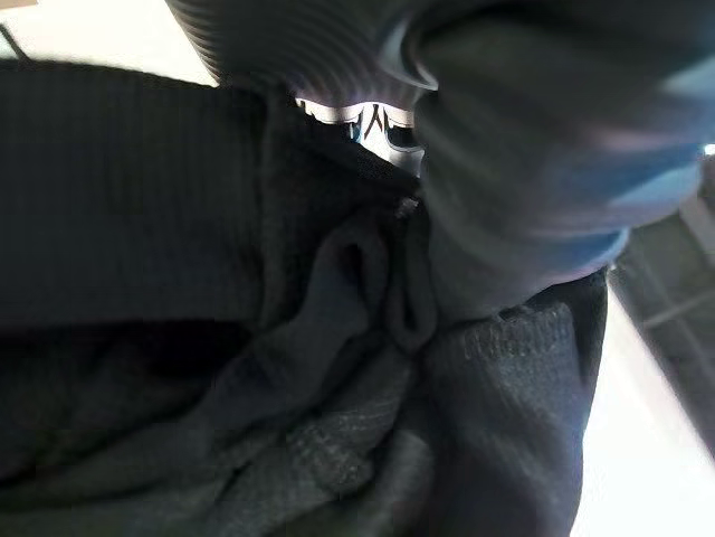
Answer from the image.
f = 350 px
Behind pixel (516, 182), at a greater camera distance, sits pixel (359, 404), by two centimetres.
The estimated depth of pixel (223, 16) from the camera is six centimetres.
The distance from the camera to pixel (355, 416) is six centimetres.
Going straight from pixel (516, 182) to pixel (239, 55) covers six centimetres.
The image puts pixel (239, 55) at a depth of seven centimetres.
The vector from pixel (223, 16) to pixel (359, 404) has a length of seven centimetres.
